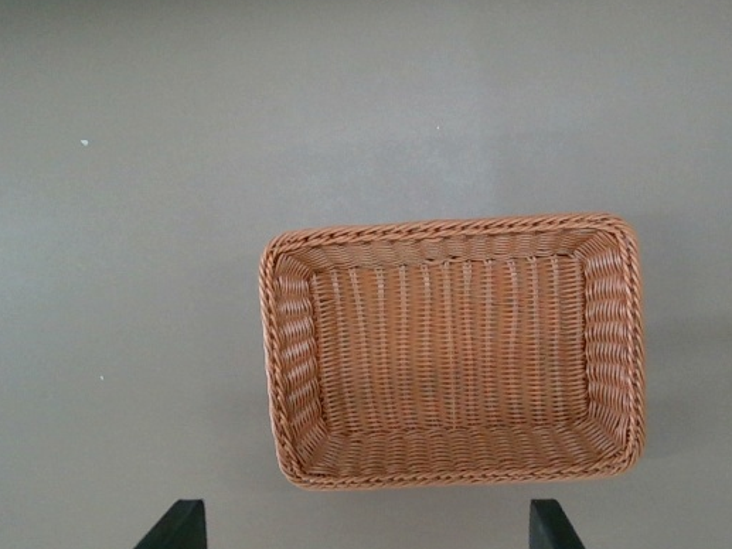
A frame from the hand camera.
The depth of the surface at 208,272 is 22.6 inches.
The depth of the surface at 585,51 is 20.8 inches.
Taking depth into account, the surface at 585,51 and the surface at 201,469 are 22.7 inches apart.
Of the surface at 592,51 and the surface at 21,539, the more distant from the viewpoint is the surface at 21,539.
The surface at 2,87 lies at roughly 23.2 inches from the camera.
